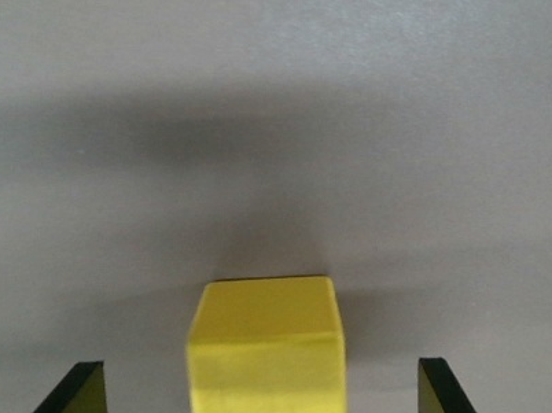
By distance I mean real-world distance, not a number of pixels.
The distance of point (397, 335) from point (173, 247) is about 0.097 m.
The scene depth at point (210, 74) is 0.193 m.
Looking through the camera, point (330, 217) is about 0.206 m away.
